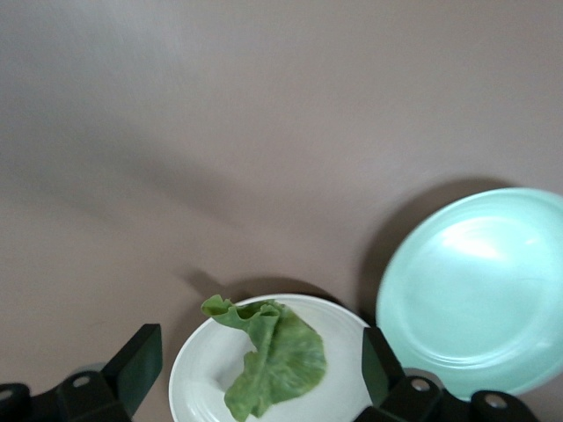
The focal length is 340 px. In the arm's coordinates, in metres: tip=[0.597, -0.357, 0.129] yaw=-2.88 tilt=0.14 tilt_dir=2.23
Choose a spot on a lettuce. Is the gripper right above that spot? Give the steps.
Lettuce: at (286, 367)
Where the gripper would land: (263, 252)
Gap right in the image ~ 0.018 m
Gap up in the image ~ -0.108 m
Image right, in the arm's axes = (cos(yaw), sin(yaw)) = (cos(-2.88), sin(-2.88)) = (-0.966, -0.259)
Image up, in the arm's axes = (-sin(yaw), cos(yaw)) = (0.259, -0.966)
Move = gap right * image right + gap up * image up = 0.018 * (-0.966, -0.259) + (-0.108) * (0.259, -0.966) = (-0.045, 0.100) m
Target = tip + move = (0.597, -0.357) + (-0.045, 0.100) = (0.552, -0.257) m
Distance to move = sqrt((-0.045)**2 + 0.100**2) = 0.110 m
Lined up (within 0.02 m)? 0.110 >= 0.02, so no
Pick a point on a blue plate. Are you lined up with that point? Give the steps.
Blue plate: at (470, 308)
Where the gripper would land: (263, 252)
Gap right in the image ~ 0.188 m
Gap up in the image ~ -0.059 m
Image right, in the arm's axes = (cos(yaw), sin(yaw)) = (cos(-2.88), sin(-2.88)) = (-0.966, -0.259)
Image up, in the arm's axes = (-sin(yaw), cos(yaw)) = (0.259, -0.966)
Move = gap right * image right + gap up * image up = 0.188 * (-0.966, -0.259) + (-0.059) * (0.259, -0.966) = (-0.197, 0.008) m
Target = tip + move = (0.597, -0.357) + (-0.197, 0.008) = (0.400, -0.349) m
Distance to move = sqrt((-0.197)**2 + 0.008**2) = 0.197 m
Lined up (within 0.02 m)? 0.197 >= 0.02, so no
